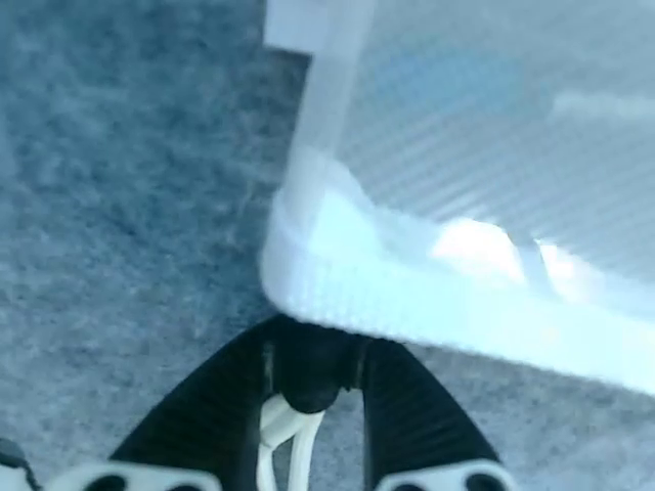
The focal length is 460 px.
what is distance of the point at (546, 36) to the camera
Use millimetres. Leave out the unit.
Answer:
82
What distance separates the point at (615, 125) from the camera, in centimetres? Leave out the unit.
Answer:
9.0
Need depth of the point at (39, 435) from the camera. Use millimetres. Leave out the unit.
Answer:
135
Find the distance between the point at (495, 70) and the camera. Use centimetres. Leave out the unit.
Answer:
8.4
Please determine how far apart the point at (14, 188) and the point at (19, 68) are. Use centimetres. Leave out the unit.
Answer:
2.6
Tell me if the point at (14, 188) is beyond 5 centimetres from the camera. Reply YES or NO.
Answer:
YES.
